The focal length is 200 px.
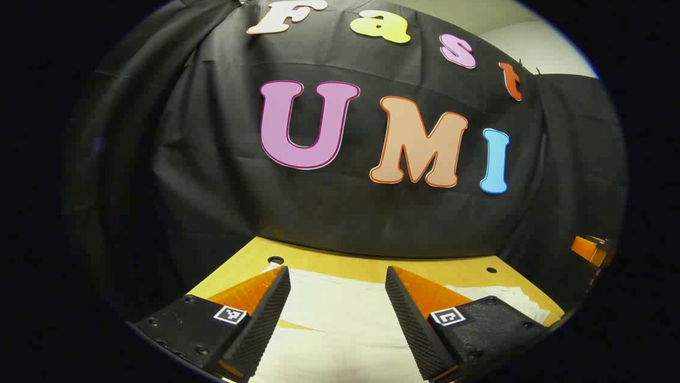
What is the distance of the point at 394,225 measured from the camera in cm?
61.7

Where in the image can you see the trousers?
(341, 326)

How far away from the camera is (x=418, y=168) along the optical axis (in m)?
0.55

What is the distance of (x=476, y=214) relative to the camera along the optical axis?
0.57 metres

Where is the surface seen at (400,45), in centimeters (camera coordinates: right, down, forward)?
(23.5, -63.7, 50.8)

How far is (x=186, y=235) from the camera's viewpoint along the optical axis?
1.951ft

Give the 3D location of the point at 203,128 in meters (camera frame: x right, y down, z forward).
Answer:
(-0.507, -0.258, 0.544)

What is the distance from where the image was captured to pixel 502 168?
538mm

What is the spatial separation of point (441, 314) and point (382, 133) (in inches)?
22.29

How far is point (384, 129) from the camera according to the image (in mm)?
555

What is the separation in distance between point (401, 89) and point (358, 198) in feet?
1.43

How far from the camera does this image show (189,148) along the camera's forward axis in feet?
1.80

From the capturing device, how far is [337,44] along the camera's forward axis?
51.2cm

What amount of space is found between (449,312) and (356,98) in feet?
2.02

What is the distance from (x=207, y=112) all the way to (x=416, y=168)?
771 millimetres
